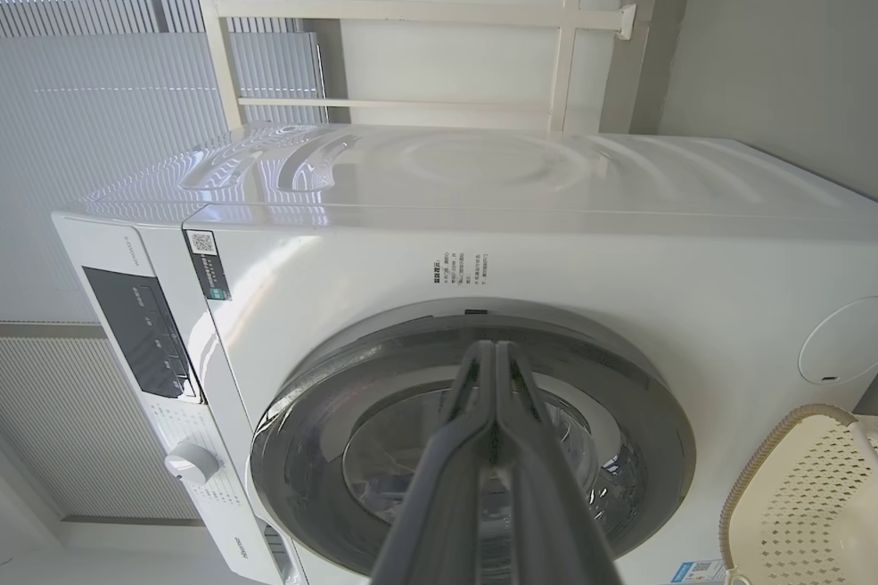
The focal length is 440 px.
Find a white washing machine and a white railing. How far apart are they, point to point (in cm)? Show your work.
White washing machine: pixel (301, 262), depth ≈ 35.8 cm
White railing: pixel (567, 17), depth ≈ 93.5 cm
Offset across the image ≈ 64.7 cm
Depth offset = 93.5 - 35.8 = 57.7 cm
Total distance = sqrt(offset across the image^2 + depth offset^2) = sqrt(64.7^2 + 57.7^2) = 86.7 cm
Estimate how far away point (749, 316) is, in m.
0.388
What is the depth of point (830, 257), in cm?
35.9
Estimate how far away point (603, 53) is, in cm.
101.7
